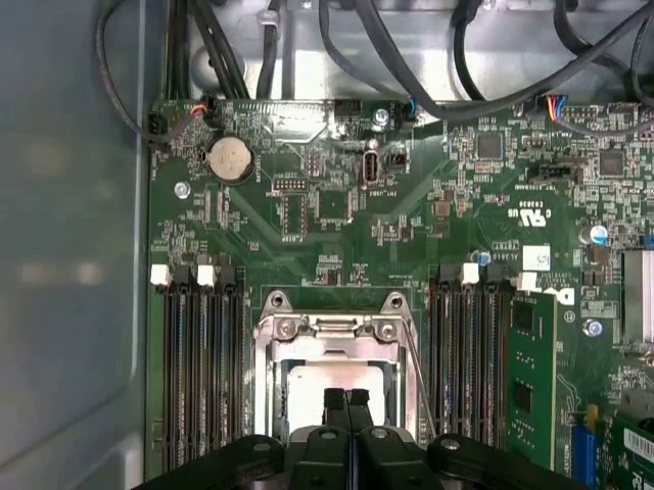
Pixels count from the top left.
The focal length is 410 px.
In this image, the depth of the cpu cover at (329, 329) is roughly 18.5 centimeters.
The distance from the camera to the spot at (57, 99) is 13.1 centimeters.
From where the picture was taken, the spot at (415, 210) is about 19.2 centimeters away.
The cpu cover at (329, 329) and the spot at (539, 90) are 14.4 centimeters apart.
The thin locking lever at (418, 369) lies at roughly 18.8 centimeters from the camera.
